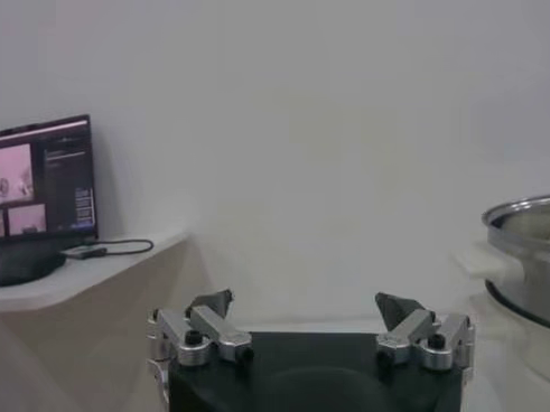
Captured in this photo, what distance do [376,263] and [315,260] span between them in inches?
4.49

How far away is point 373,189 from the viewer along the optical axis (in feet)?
2.149

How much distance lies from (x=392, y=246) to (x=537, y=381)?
35.0cm

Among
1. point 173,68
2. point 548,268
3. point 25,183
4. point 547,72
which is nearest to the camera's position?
point 548,268

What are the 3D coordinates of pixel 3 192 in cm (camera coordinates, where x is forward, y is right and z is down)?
(81.9, -58.9, -3.0)

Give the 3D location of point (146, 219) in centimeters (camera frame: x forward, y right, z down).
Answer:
(78.6, -27.0, 2.9)

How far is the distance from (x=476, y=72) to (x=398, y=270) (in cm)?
36.1

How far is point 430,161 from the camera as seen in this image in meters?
0.624

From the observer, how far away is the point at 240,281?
0.742m

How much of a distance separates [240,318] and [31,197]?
0.511 m

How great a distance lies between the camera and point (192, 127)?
0.739 metres

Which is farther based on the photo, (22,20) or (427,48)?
(22,20)

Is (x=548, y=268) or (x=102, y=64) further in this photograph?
(x=102, y=64)

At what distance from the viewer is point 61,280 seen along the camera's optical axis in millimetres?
490

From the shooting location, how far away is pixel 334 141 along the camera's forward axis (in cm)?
66.6

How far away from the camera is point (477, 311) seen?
14.44 inches

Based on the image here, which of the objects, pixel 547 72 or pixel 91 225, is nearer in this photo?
pixel 547 72

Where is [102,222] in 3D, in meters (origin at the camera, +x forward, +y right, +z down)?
(0.816, -0.375, 0.035)

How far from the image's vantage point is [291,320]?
2.357 feet

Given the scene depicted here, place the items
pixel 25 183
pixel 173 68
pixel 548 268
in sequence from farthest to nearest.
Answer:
pixel 25 183 → pixel 173 68 → pixel 548 268

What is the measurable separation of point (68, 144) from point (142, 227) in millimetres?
226

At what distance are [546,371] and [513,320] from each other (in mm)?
45

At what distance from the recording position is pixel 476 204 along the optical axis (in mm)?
609
